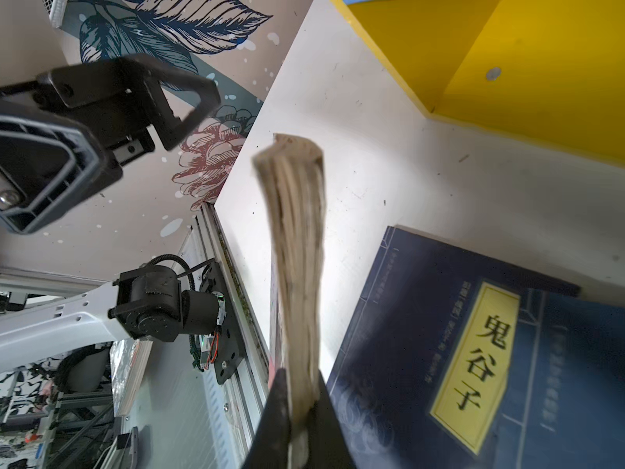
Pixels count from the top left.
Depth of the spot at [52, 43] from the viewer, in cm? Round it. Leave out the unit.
17

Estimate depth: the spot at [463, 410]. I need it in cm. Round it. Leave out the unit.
17

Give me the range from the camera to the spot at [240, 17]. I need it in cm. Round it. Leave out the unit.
50

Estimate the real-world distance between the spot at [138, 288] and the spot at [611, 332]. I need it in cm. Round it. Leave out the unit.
43

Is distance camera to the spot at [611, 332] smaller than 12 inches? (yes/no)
Yes.

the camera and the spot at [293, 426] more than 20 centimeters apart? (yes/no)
No.

